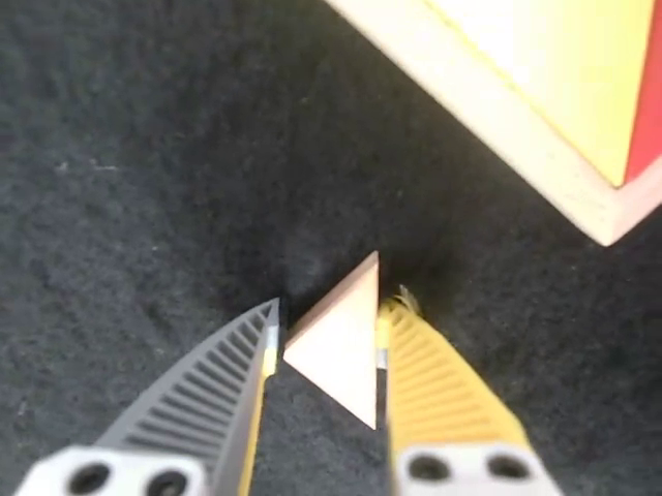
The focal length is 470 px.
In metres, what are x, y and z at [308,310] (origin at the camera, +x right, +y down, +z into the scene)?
(-0.003, 0.017, 0.116)

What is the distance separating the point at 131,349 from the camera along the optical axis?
0.397ft

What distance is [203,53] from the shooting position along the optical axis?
0.090 m

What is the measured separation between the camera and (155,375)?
0.409ft

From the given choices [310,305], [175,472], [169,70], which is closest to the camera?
[175,472]

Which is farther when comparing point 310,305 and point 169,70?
point 310,305

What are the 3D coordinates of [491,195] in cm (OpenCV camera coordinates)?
(3.8, -1.0, 10.4)

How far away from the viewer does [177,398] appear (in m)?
0.088

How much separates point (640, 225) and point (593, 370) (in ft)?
0.139

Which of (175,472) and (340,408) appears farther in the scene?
(340,408)

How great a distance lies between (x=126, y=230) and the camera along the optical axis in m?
0.106

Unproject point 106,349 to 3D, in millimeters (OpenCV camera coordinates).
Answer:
(-55, 28, 121)

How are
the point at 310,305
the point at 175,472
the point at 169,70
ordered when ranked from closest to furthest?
the point at 175,472 < the point at 169,70 < the point at 310,305

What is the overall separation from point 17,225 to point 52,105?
0.097 feet

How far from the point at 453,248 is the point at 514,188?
19 mm

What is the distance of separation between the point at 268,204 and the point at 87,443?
0.301ft

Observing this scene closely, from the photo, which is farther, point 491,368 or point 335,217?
point 491,368

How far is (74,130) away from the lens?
9.6 centimetres

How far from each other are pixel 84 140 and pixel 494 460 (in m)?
0.097

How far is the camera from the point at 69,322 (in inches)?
4.61

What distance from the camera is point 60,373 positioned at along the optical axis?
4.88 inches

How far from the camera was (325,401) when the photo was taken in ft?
0.425

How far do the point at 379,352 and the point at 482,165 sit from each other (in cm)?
4.9
